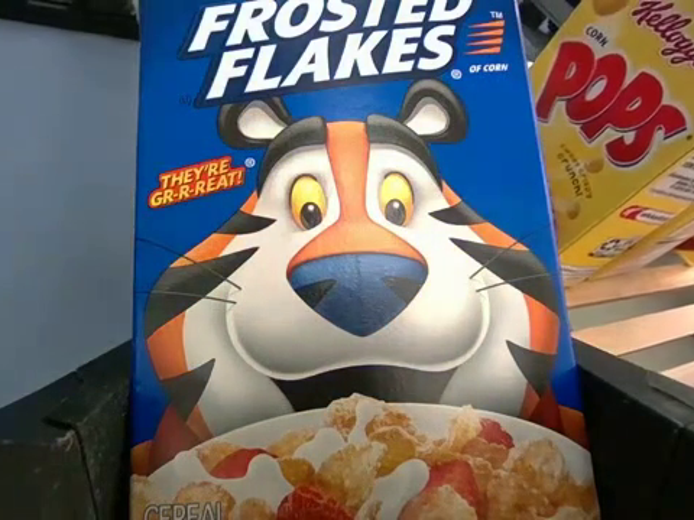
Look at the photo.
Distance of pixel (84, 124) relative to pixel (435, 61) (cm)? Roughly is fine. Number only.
39
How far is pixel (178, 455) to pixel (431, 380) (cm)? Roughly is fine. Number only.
4
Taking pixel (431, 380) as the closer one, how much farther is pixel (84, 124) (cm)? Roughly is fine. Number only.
31
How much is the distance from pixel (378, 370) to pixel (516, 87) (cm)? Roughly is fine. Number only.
5
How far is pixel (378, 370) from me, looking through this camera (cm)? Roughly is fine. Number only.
7
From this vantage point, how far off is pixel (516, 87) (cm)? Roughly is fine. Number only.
8
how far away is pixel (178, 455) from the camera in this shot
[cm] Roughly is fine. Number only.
7
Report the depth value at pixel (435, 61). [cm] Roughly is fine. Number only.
8
